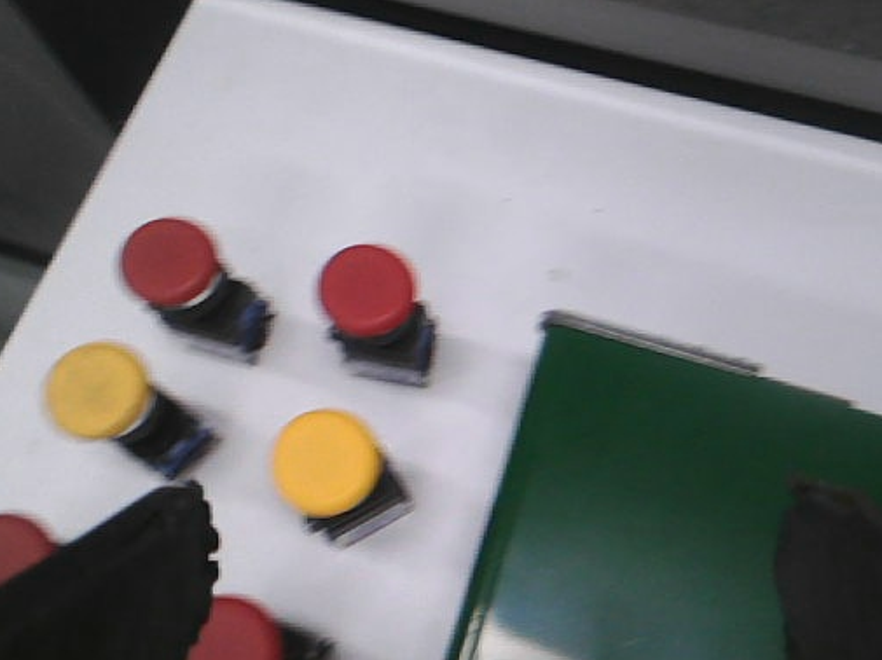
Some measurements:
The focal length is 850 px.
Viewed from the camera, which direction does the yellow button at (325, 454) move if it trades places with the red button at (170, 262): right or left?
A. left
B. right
A. left
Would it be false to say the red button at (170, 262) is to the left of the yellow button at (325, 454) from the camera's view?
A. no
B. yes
A. no
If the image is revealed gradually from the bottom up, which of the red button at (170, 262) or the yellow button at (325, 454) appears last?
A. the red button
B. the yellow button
A. the red button
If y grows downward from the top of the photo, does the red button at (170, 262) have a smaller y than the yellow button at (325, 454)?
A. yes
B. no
A. yes
